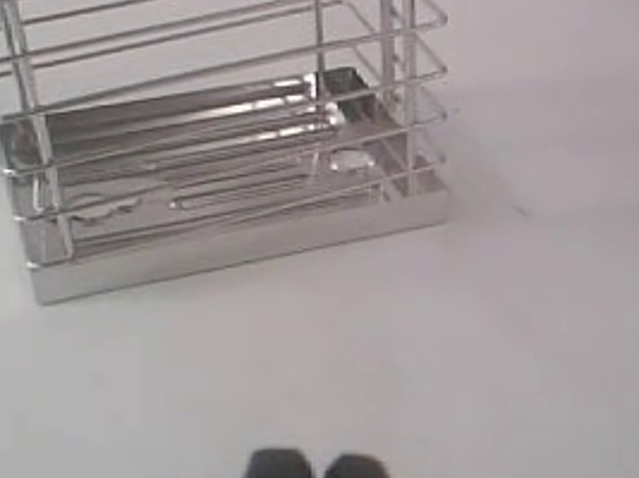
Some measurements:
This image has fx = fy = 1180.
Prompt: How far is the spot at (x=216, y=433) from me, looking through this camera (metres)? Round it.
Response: Approximately 0.36 m.

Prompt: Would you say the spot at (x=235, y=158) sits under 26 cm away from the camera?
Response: no

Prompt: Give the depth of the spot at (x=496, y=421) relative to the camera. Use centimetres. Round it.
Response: 36 cm, roughly.

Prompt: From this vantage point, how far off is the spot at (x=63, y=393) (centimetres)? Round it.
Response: Its depth is about 38 cm.

